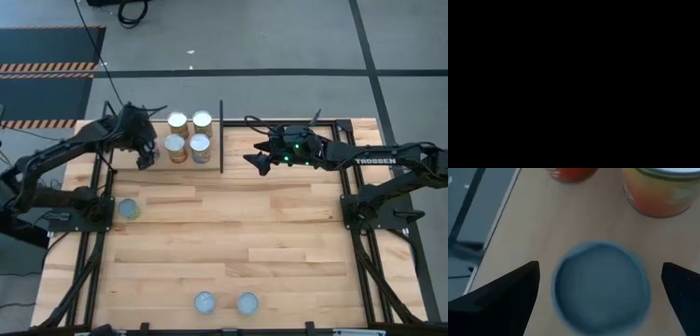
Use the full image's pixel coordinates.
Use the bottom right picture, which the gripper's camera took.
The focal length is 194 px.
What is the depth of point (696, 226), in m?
0.17
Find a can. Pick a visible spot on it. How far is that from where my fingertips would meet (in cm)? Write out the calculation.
Where the fingertips would meet: at (606, 272), depth ~ 11.0 cm
Can: at (602, 286), depth ~ 13.1 cm
Ahead = object depth - fingertip depth = 13.1 - 11.0 = 2.1 cm
Right of the fingertips ~ -0.1 cm
Down from the fingertips ~ 1.3 cm
Distance = sqrt(ahead**2 + right**2 + down**2) = sqrt(2.1**2 + (-0.1)**2 + 1.3**2) = 2.5 cm
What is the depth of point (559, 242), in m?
0.20
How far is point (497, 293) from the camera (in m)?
0.07
